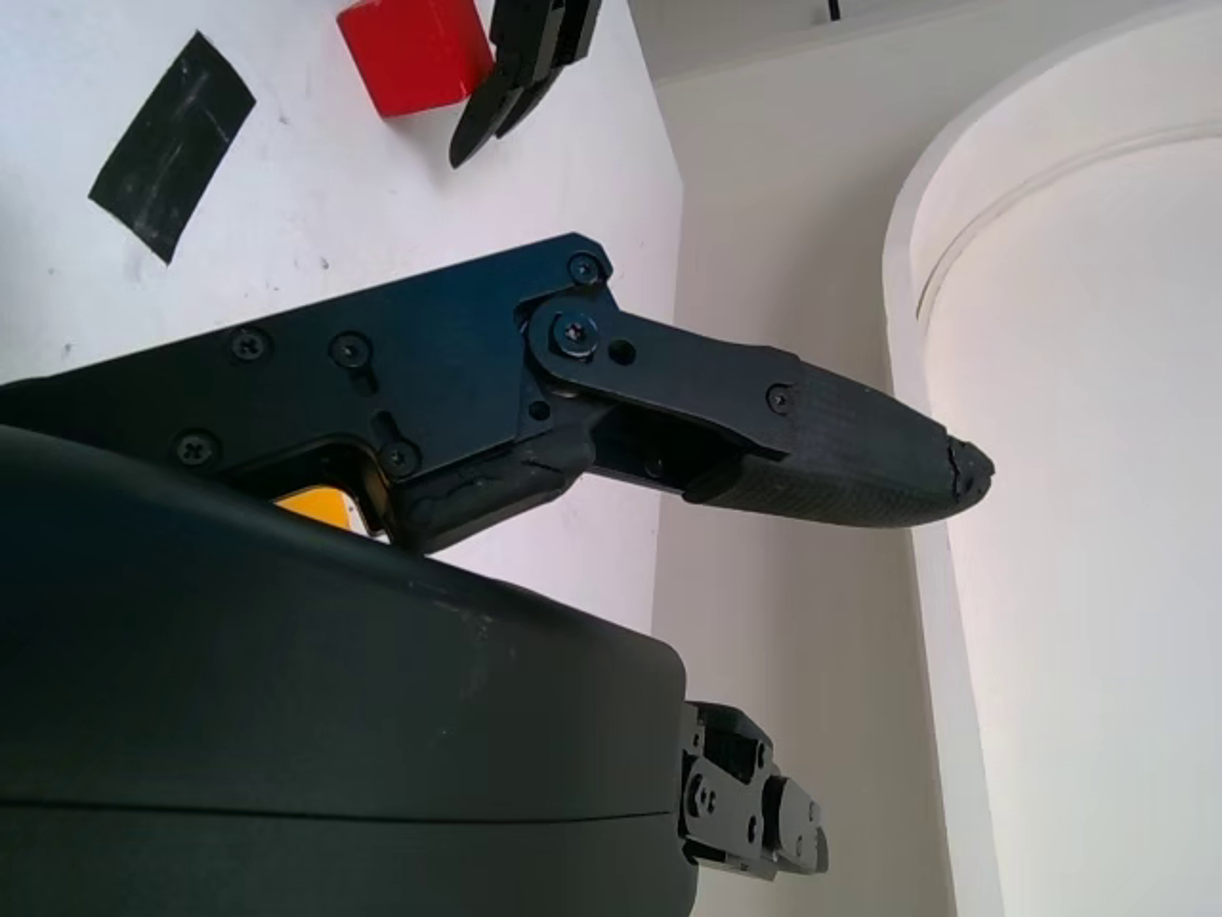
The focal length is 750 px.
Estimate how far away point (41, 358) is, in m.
0.205
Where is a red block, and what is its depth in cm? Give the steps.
Position in the image: (422, 52)
Endpoints: (356, 64), (484, 32)
Span in pixels = √((484 - 356)² + (64 - 32)²) = 132 px
Actual span ≈ 6.3 cm
Distance = focal length · actual span / span in pixels = 750 · 6.3 / 132 = 35.8 cm
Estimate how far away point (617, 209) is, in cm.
74.9
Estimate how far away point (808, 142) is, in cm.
134.9
